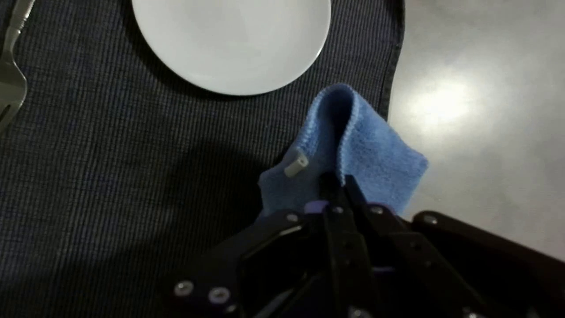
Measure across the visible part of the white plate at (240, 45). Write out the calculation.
Physical span ≈ 12.3 cm
Edge pixels: (151, 47), (322, 47)
Span in pixels = 322 - 151 = 171 px
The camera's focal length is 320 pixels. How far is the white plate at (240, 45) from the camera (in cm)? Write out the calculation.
Depth = focal length · physical span / span in pixels = 320 · 12.3 / 171 = 23.0 cm
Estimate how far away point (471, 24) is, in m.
0.29
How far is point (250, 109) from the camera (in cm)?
23.9
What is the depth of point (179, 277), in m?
0.09
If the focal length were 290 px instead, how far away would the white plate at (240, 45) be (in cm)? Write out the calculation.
Depth = focal length · physical span / span in pixels = 290 · 12.3 / 171 = 20.9 cm
